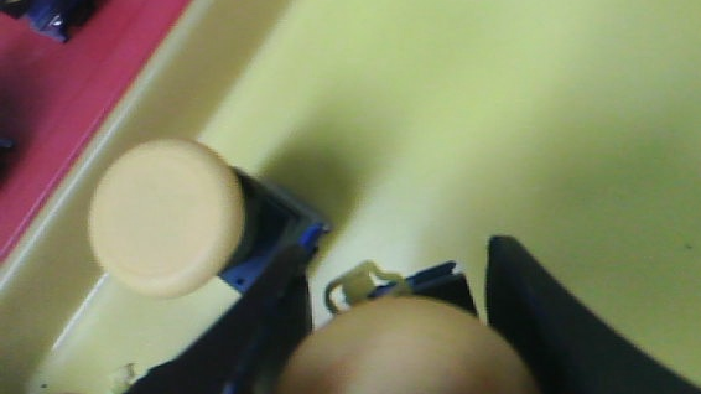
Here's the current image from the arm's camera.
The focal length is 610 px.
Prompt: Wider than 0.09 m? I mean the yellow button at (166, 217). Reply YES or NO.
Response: NO.

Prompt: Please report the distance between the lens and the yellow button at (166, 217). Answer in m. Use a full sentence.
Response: The yellow button at (166, 217) has a depth from the camera of 0.146 m.

